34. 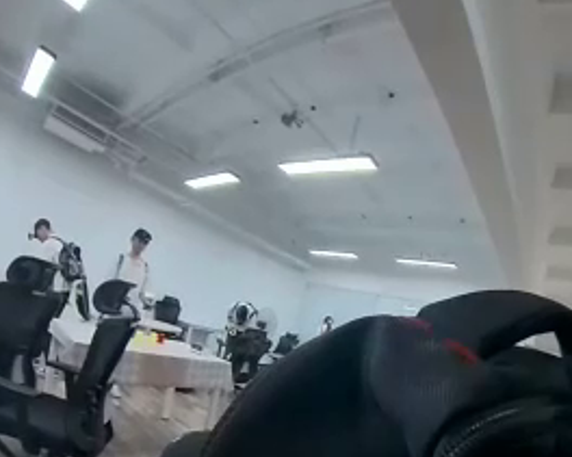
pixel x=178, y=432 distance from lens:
2.70 metres
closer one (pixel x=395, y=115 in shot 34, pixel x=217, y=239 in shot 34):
pixel x=395, y=115 in shot 34
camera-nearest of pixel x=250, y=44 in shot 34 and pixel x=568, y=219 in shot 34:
pixel x=250, y=44 in shot 34
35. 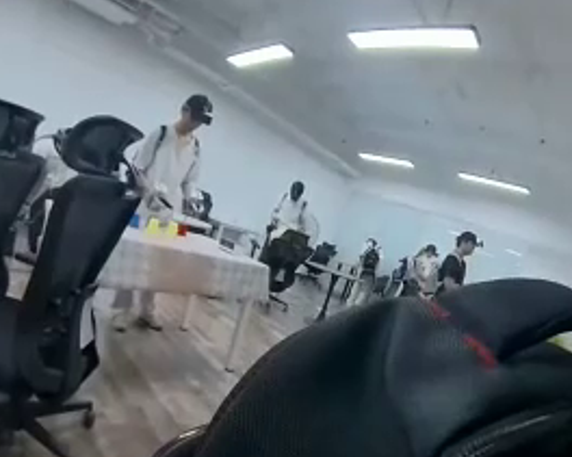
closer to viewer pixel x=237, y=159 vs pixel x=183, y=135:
pixel x=183, y=135
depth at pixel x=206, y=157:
5.69 metres
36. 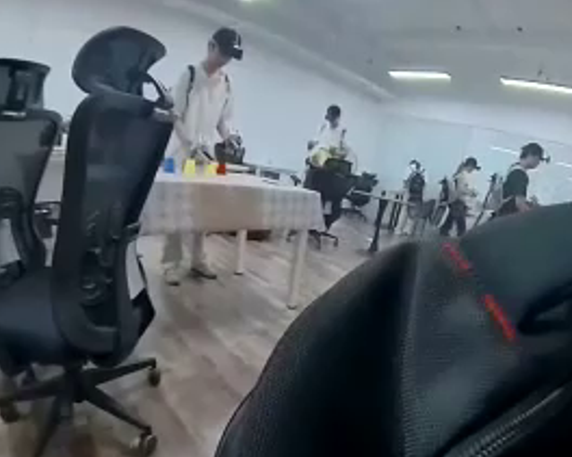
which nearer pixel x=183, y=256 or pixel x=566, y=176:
pixel x=183, y=256
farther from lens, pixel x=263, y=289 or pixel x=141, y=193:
pixel x=263, y=289
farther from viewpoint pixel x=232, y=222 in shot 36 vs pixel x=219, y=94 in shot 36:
pixel x=219, y=94 in shot 36
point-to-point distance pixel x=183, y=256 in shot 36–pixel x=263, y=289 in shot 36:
0.63 metres
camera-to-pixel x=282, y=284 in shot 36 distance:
2.59 metres
